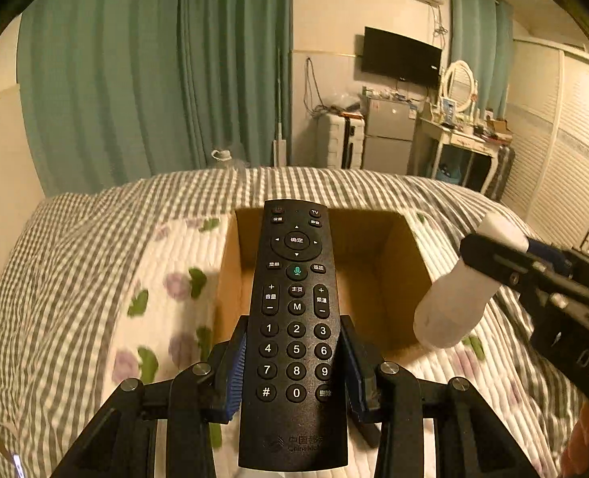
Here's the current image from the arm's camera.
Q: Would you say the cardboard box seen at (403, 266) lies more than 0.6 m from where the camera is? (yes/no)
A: No
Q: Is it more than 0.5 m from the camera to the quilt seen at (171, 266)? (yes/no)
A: No
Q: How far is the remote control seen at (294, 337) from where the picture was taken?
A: Around 0.10 m
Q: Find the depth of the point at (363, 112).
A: Around 1.60 m
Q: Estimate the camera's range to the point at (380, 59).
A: Around 1.55 m
